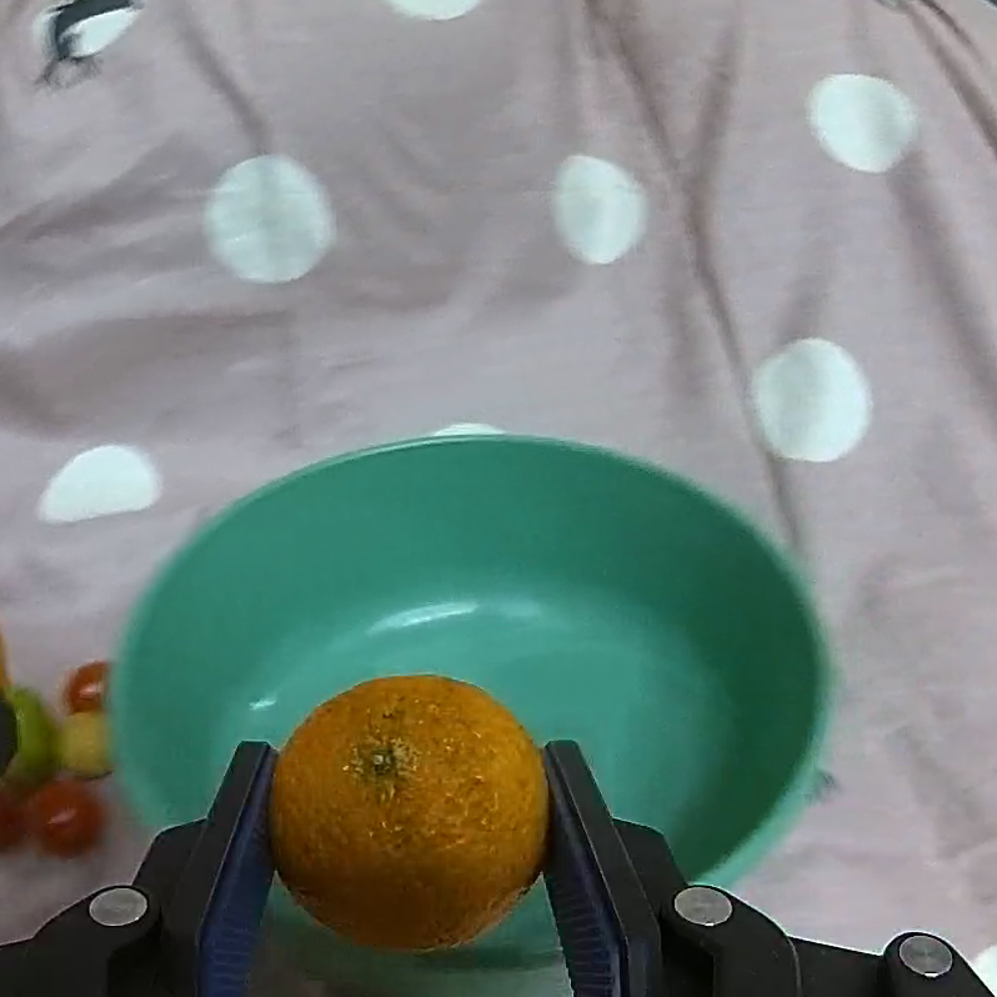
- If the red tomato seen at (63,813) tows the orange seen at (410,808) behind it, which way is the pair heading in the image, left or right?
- Left.
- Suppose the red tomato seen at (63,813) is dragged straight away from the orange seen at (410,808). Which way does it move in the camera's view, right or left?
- Left.
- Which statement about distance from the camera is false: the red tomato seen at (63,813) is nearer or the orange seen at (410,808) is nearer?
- The red tomato is nearer.
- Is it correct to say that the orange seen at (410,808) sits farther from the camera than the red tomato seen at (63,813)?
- No.
